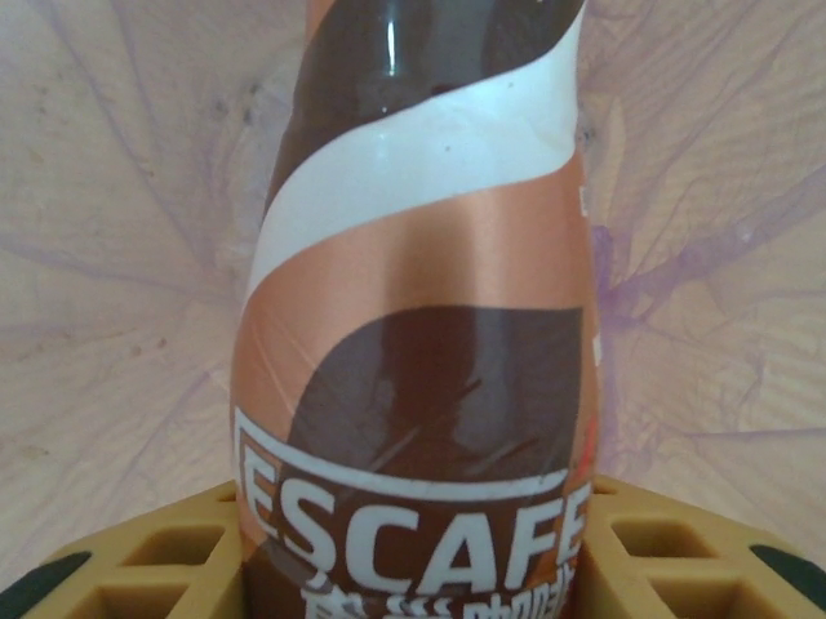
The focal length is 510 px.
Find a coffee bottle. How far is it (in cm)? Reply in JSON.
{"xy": [417, 392], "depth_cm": 5.3}
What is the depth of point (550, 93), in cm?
6.0
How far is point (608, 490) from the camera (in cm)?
7.8
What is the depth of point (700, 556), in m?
0.063
